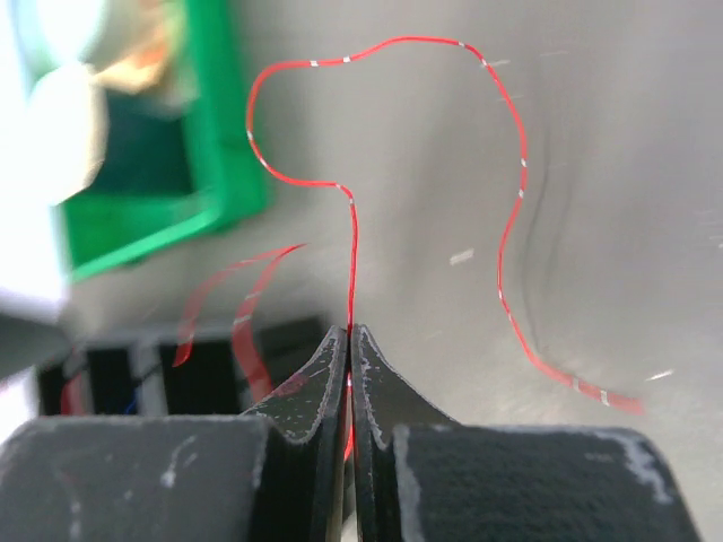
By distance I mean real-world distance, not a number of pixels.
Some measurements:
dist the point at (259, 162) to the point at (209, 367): 167 mm.
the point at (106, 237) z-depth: 450 mm.
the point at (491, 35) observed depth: 241 mm.
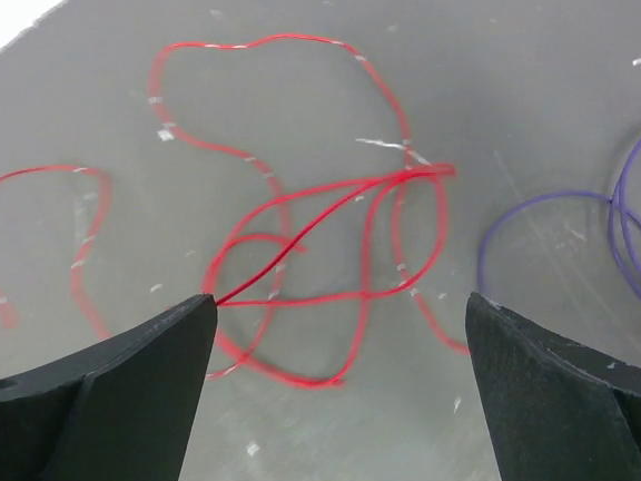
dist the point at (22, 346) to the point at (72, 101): 158 mm.
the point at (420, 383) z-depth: 217 mm.
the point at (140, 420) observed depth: 96 mm.
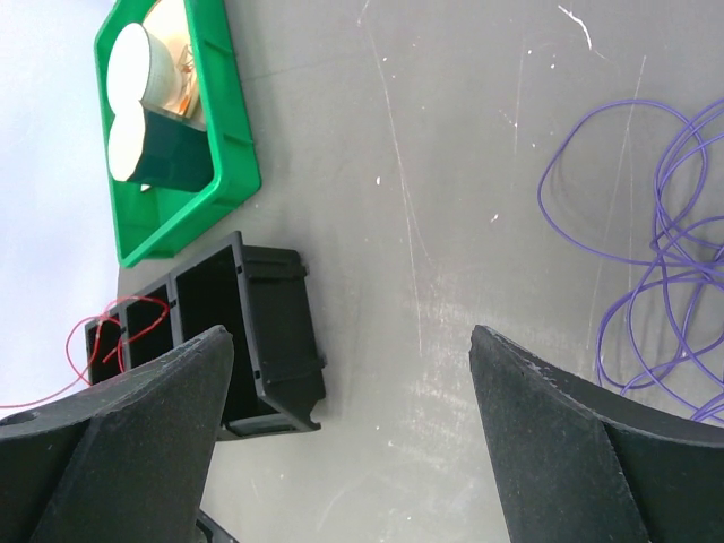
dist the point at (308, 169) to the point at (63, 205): 508 mm.
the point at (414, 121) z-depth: 363 mm.
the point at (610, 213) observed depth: 269 mm.
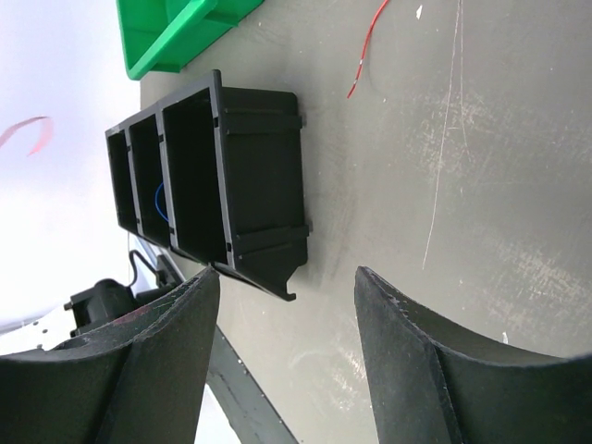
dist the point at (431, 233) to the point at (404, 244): 22 mm.
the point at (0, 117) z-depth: 581 mm.
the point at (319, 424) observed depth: 345 mm.
